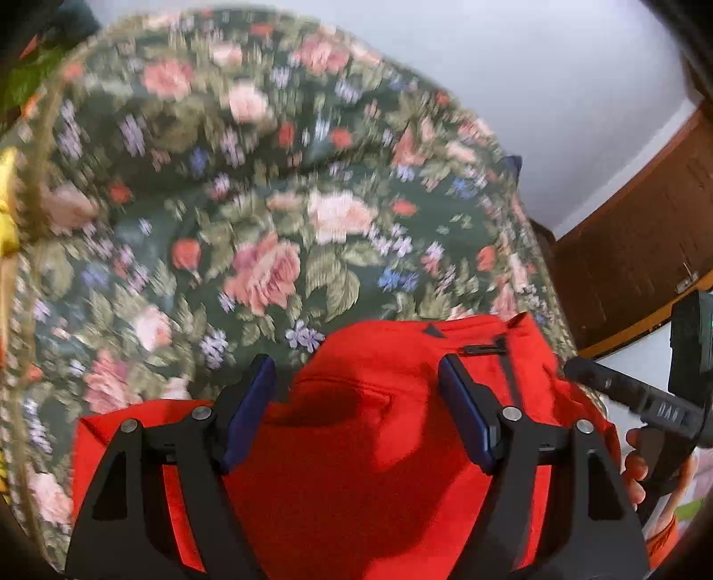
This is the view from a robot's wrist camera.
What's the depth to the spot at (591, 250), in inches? 54.2
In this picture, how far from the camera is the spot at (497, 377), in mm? 140
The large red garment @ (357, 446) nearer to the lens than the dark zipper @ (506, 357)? Yes
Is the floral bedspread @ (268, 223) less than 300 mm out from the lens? Yes
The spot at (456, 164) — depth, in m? 0.253
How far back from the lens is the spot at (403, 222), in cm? 20.5
